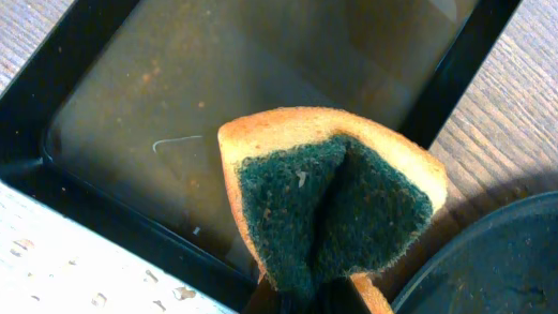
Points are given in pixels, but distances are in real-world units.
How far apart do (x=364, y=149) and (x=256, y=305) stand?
0.126 ft

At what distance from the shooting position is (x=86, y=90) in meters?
0.200

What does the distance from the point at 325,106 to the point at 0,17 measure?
184 mm

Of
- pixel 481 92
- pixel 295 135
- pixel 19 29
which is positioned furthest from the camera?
pixel 481 92

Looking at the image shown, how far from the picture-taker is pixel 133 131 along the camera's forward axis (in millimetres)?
205

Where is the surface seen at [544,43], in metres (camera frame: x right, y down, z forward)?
(0.199, -0.085, 0.243)

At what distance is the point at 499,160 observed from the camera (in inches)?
9.62

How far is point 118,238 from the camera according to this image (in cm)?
17.4

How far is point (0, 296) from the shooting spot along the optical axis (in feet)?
0.669

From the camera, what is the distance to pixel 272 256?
70 mm

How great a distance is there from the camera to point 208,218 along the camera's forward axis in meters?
0.215

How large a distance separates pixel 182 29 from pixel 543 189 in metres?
0.282

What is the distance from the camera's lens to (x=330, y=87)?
8.67 inches

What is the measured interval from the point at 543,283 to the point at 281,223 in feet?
0.937

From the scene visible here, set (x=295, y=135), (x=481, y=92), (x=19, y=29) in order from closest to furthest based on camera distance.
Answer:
(x=295, y=135), (x=19, y=29), (x=481, y=92)

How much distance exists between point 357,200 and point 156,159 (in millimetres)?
160

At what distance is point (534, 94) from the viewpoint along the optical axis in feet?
0.804

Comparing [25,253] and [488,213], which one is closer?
[25,253]

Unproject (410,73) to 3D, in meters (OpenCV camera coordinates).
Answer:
(0.089, -0.056, 0.227)

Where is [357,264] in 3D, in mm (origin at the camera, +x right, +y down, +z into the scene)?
(17, 23, 74)

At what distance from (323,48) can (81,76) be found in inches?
5.52

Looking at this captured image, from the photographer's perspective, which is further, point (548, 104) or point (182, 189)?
point (548, 104)

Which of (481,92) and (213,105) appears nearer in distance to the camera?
(213,105)
